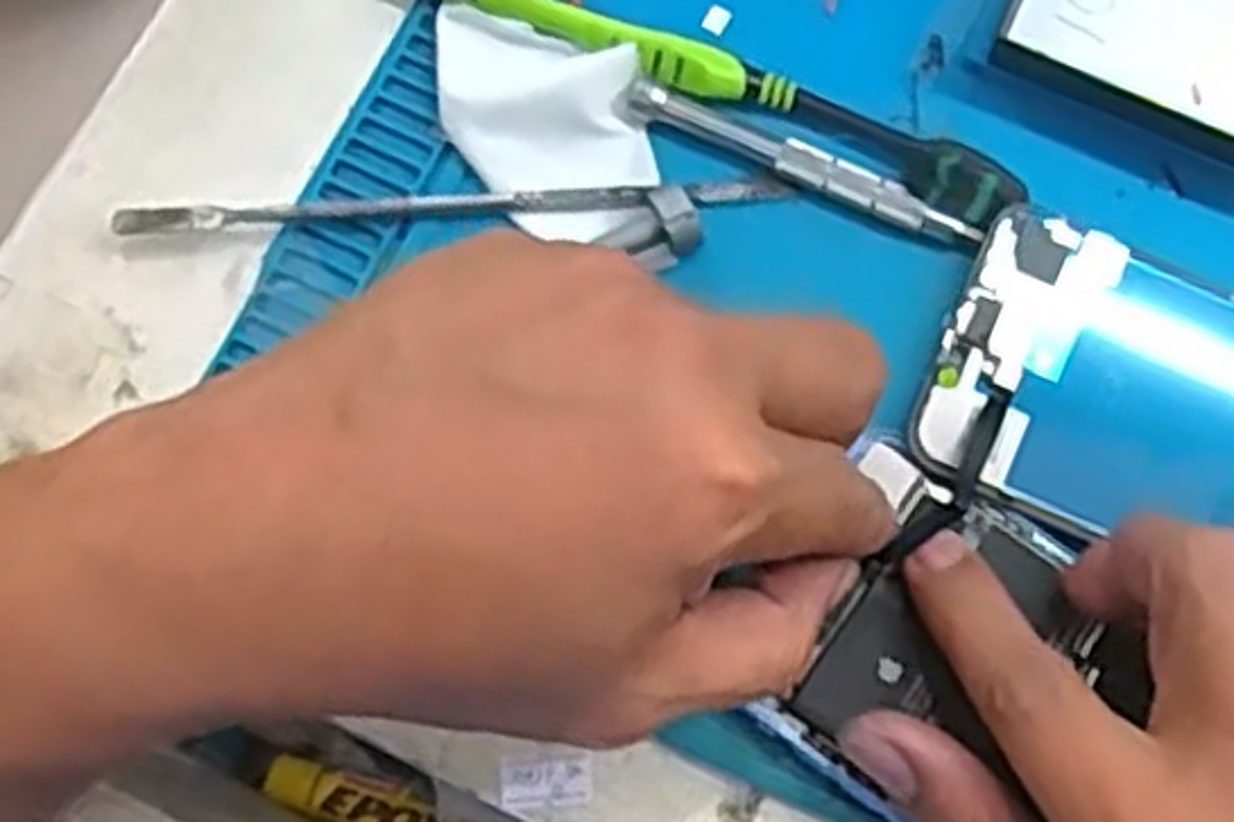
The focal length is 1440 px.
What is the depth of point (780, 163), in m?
0.359
